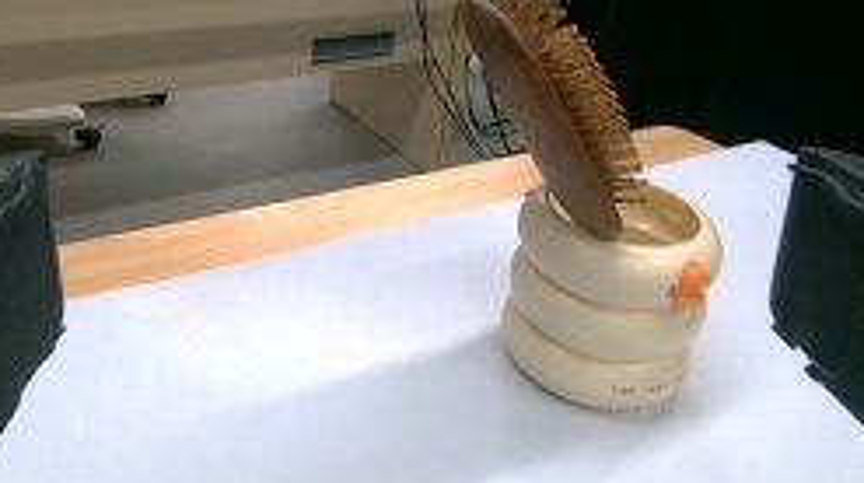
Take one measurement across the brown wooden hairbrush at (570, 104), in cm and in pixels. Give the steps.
True size: about 4.2 cm
Endpoints: (521, 130), (608, 85)
Apparent size = sqrt((608 - 521)^2 + (130 - 85)^2) = 98 px
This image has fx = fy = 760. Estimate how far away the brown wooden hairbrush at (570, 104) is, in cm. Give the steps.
Distance from the camera = focal length * true size / apparent size = 760 * 4.2 / 98 = 32.6 cm
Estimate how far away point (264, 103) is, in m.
2.326
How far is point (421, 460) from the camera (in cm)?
36.3
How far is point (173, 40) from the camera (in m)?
1.531
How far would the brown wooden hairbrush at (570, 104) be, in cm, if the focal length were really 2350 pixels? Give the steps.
Distance from the camera = focal length * true size / apparent size = 2350 * 4.2 / 98 = 100.7 cm
